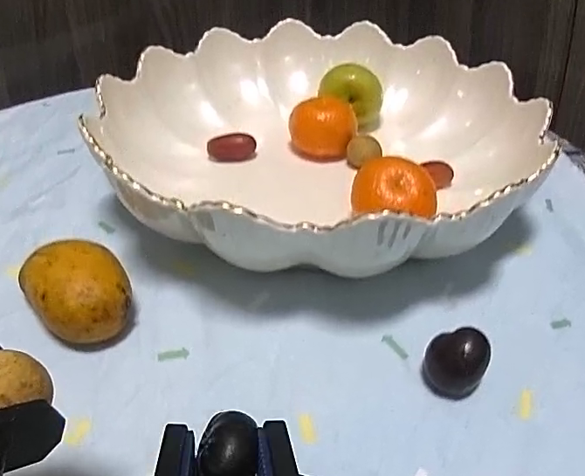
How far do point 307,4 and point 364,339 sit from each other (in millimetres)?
596

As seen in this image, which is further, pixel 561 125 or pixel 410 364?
pixel 561 125

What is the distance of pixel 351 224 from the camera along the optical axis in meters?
0.206

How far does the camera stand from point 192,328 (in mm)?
248

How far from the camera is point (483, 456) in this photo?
191mm

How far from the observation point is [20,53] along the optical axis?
503 millimetres

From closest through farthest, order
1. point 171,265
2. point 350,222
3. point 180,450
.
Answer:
point 180,450
point 350,222
point 171,265

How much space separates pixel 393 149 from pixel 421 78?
0.069m

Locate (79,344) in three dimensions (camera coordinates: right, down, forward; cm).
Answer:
(-10.2, 5.0, 23.9)

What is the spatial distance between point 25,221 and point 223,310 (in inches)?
6.23

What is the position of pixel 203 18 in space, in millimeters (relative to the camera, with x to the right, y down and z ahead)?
(-104, -275, 623)

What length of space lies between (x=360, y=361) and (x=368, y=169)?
0.103 m

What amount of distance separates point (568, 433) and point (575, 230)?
0.500ft

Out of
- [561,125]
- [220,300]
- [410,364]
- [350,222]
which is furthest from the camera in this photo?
[561,125]

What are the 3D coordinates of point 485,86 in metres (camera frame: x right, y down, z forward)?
(0.139, -0.109, 0.355)

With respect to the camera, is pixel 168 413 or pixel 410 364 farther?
pixel 410 364

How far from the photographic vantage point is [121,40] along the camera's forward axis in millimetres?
571

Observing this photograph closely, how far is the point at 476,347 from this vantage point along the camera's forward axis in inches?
8.18

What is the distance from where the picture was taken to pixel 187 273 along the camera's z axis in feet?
0.915

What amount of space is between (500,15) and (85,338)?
0.481 meters

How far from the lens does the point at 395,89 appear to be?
1.325ft

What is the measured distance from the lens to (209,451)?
10.6cm

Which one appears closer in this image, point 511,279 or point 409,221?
point 409,221
